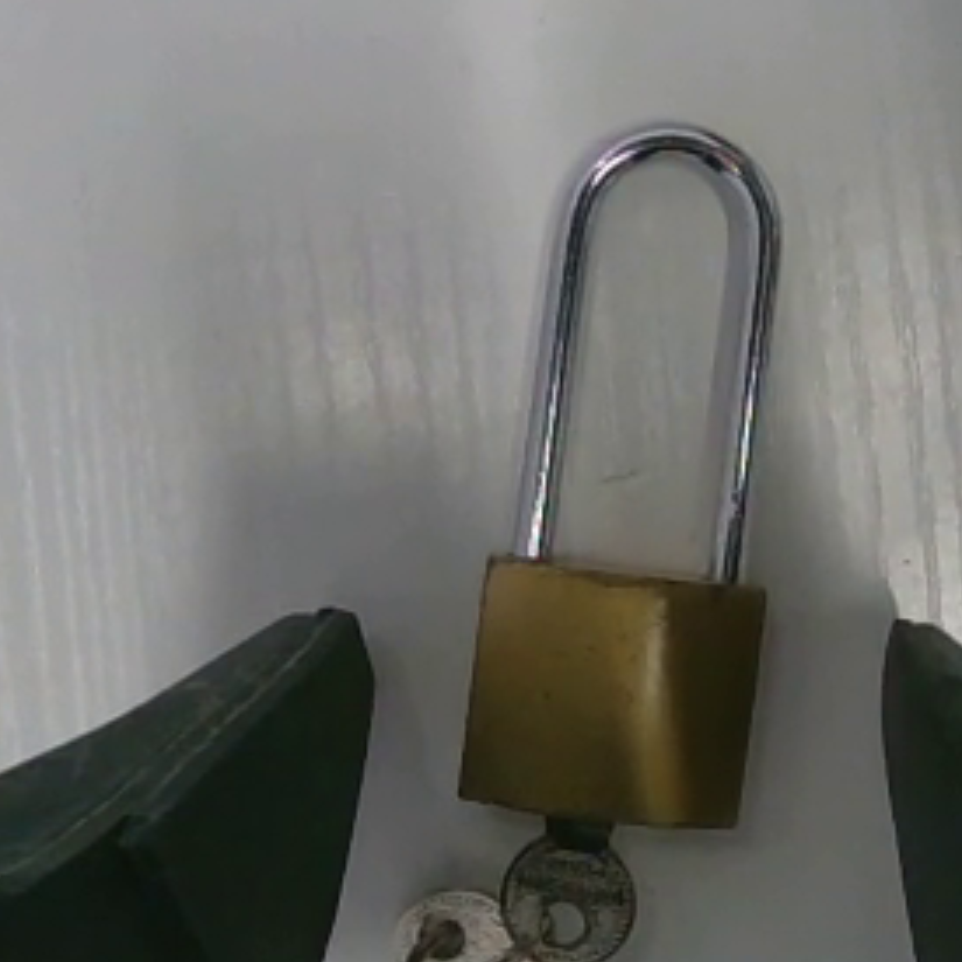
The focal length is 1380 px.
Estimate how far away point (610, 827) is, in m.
0.152
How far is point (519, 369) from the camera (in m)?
0.149
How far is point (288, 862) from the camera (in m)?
0.119
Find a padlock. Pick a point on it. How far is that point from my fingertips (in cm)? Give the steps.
Where the fingertips would meet: pixel (620, 641), depth ≈ 15.0 cm
Padlock: pixel (613, 690), depth ≈ 14.2 cm
Forward = object depth − fingertip depth = 14.2 − 15.0 = -0.8 cm
Right of the fingertips ≈ 0.0 cm
Down from the fingertips ≈ 0.4 cm
Distance = √(forward² + right² + down²) = √((-0.8)² + 0.0² + 0.4²) = 0.9 cm
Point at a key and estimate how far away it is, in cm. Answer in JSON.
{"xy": [463, 960], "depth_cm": 15.3}
